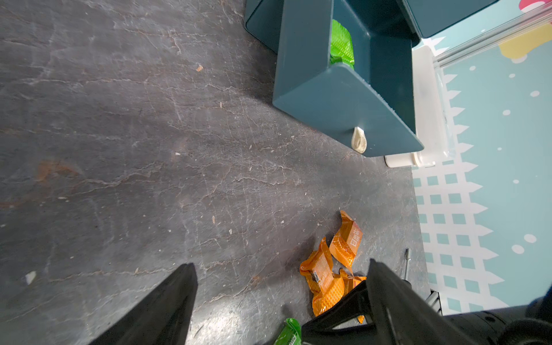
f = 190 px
> Estimate how far from the lens the spot at (108,270) is. (Unit: cm)
13.2
> In terms of distance from the camera, by what margin does the spot at (373,57) exceed the spot at (82,78)? (Unit: cm)
16.2
> Distance from the spot at (108,270) to the spot at (391,249)? (Unit: cm)
49.8
